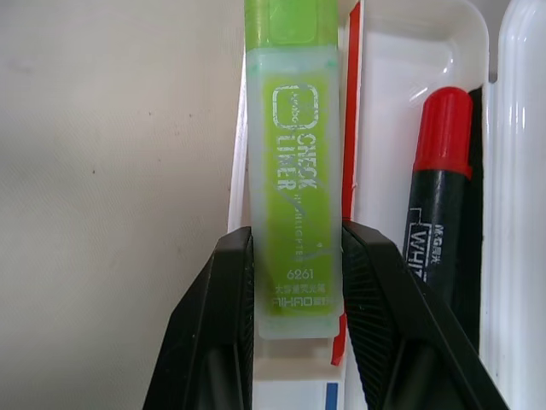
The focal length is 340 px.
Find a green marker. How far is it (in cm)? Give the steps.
Position in the image: (293, 89)
Opposite edges: (250, 169), (340, 167)
Span in the image = √((340 - 250)² + (169 - 167)²) = 90 px
Actual span ≈ 2.3 cm
Depth = focal length × actual span / span in the image = 340 × 2.3 / 90 = 8.7 cm
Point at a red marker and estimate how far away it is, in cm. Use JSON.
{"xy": [442, 171], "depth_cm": 12.3}
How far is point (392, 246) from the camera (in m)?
0.074
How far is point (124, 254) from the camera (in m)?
0.123
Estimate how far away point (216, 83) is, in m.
0.133
